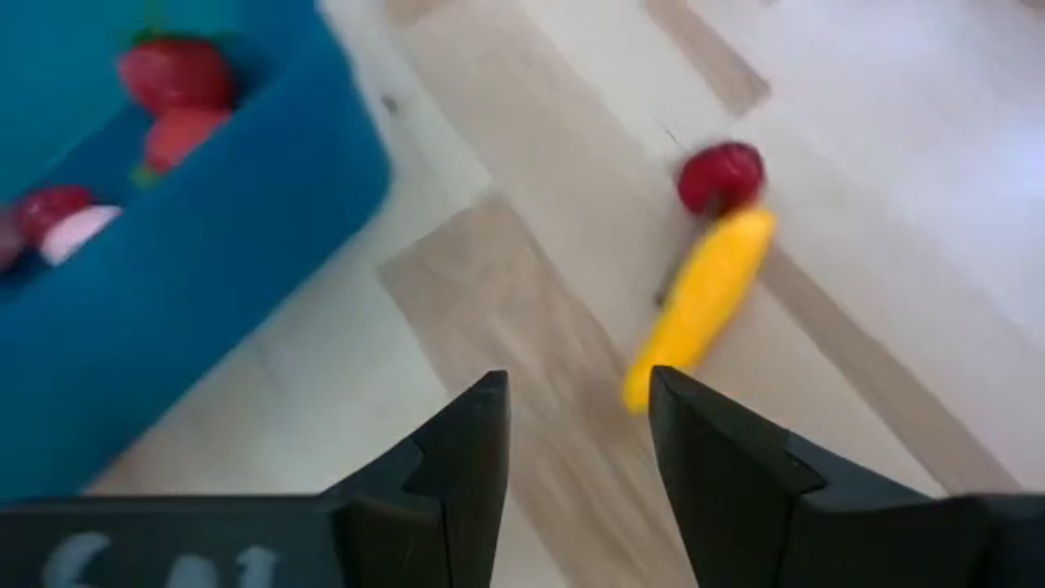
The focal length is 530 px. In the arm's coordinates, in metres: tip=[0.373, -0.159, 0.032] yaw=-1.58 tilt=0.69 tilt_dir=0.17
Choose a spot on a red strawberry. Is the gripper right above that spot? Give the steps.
Red strawberry: pixel (175, 72)
Going straight down, the gripper lands at: (585, 414)
Error right in the picture ≈ -0.121 m
Error up in the picture ≈ 0.102 m
Picture right, in the arm's axes = (cos(yaw), sin(yaw)) = (cos(-1.58), sin(-1.58)) = (-0.009, -1.000)
Picture up, in the arm's axes = (-sin(yaw), cos(yaw)) = (1.000, -0.009)
Move = error right · picture right + error up · picture up = -0.121 · (-0.009, -1.000) + 0.102 · (1.000, -0.009) = (0.103, 0.120) m
New position = tip + move = (0.373, -0.159) + (0.103, 0.120) = (0.476, -0.039) m
Distance to move = √(0.103² + 0.120²) = 0.158 m
Lined up (within 0.02 m)? 0.158 ≥ 0.02, so no
